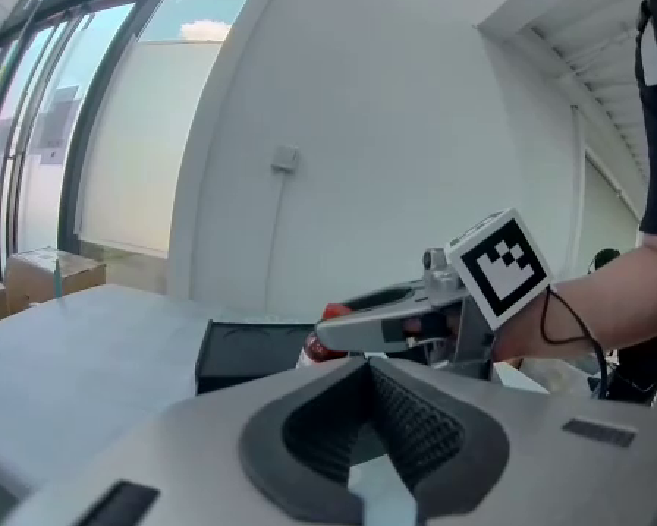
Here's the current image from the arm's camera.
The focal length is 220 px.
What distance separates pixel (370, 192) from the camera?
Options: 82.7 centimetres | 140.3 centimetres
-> 82.7 centimetres
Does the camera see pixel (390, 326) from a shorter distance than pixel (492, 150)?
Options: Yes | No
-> Yes
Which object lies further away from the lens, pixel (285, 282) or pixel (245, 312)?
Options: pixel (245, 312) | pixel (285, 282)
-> pixel (285, 282)
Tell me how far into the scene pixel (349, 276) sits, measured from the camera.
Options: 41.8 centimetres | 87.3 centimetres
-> 87.3 centimetres
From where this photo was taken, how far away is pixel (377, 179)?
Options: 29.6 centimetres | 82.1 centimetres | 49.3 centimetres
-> 82.1 centimetres
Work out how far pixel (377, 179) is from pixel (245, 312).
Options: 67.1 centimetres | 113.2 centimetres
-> 67.1 centimetres
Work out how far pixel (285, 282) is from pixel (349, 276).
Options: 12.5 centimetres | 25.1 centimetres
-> 25.1 centimetres
